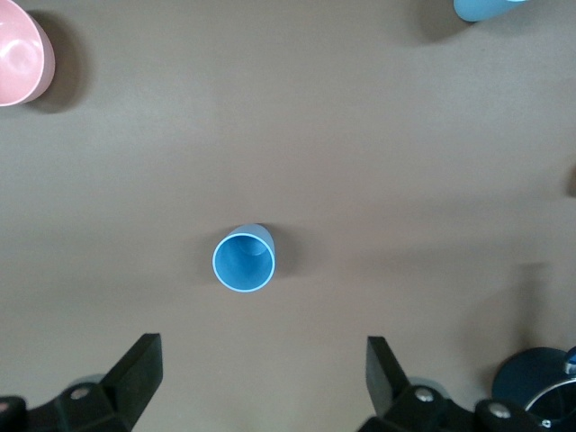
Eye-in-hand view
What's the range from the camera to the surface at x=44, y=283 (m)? 0.565 meters
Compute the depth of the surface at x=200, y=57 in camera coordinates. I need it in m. 0.481 meters
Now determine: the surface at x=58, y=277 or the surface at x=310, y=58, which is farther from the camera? the surface at x=58, y=277
